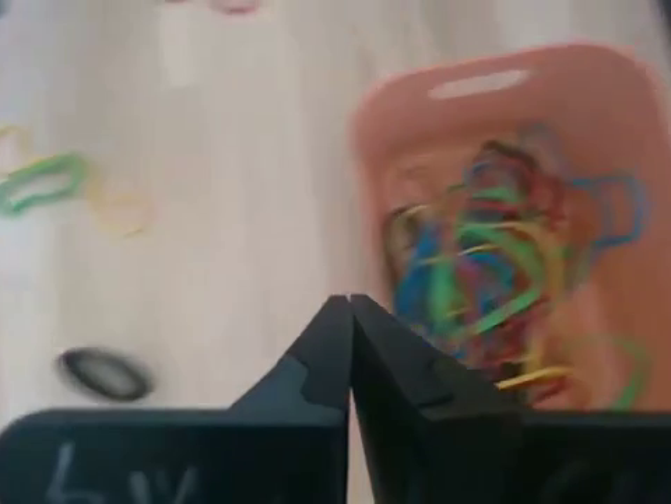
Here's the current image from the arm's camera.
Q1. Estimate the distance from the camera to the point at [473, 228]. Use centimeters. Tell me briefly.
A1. It's roughly 25.2 centimeters from the lens.

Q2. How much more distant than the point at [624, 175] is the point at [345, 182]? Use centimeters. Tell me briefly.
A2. 5.6 centimeters farther.

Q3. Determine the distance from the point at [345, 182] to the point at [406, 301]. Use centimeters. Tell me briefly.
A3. Roughly 9.2 centimeters in a straight line.

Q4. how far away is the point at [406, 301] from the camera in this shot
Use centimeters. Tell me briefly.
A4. I'd estimate 25.5 centimeters.

